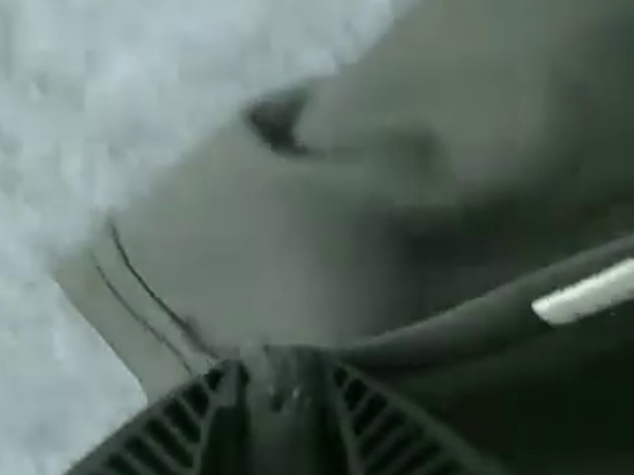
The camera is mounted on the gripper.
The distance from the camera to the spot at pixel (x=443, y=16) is 18 centimetres.
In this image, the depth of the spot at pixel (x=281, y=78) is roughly 21 centimetres.
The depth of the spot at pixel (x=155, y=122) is 22 centimetres.
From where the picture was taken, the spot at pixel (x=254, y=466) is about 12 centimetres away.
